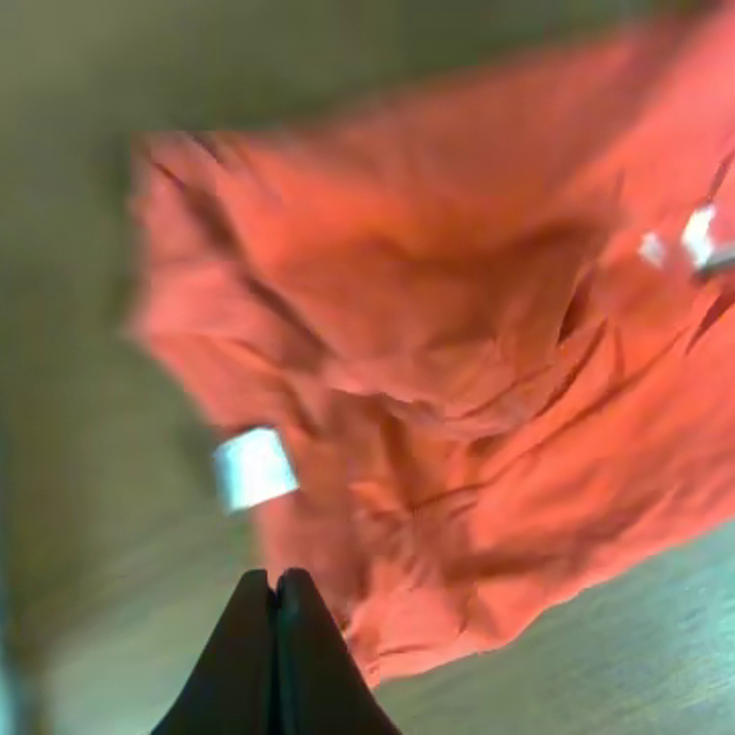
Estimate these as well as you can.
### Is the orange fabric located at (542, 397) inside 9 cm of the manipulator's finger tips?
no

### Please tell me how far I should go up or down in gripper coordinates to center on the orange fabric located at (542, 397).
down by 6.5 cm

